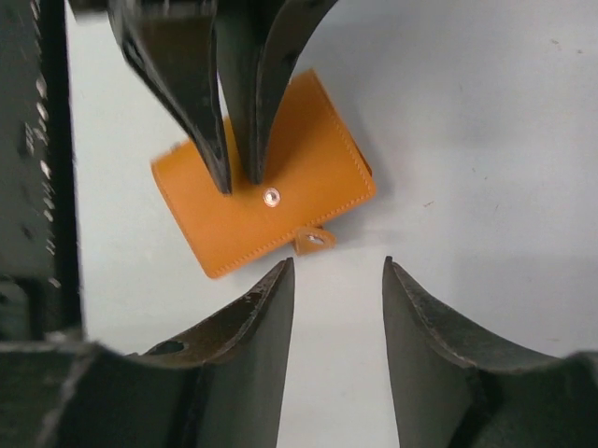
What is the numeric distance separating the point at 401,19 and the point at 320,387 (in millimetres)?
226

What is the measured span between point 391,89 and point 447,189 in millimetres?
68

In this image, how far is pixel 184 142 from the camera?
22.5 cm

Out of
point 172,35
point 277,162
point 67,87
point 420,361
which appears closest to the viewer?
point 420,361

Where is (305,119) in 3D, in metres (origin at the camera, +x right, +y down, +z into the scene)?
(0.004, -0.055, 0.214)

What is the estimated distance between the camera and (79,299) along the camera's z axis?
26.2 cm

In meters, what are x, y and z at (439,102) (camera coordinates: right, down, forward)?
(0.083, -0.072, 0.229)

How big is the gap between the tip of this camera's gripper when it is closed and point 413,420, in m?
0.071

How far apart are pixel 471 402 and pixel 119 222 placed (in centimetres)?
24.4

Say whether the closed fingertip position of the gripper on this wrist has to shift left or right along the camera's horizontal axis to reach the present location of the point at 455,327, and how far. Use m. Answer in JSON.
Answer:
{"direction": "right", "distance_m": 0.019}

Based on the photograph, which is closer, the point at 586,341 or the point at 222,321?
the point at 222,321

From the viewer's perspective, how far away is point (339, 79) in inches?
9.20

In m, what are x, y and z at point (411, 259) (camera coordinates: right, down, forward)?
(0.068, 0.021, 0.238)

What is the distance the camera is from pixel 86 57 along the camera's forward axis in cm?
24.7

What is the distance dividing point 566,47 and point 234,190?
0.686 ft

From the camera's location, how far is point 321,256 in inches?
9.55

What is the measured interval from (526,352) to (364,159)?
0.546 feet

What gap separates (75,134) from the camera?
0.826ft

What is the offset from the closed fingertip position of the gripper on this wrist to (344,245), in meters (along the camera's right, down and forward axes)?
(0.013, -0.004, 0.092)

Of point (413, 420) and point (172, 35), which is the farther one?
point (172, 35)

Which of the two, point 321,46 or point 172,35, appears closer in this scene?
point 172,35

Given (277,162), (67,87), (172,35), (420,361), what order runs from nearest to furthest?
(420,361) < (172,35) < (277,162) < (67,87)

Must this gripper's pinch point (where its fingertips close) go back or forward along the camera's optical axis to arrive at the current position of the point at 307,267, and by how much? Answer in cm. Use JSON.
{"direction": "forward", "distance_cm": 9.5}

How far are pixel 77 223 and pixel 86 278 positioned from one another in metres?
0.034

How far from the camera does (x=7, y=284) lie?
259 millimetres

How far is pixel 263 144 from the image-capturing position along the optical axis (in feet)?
0.605

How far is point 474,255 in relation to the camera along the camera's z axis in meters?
0.233
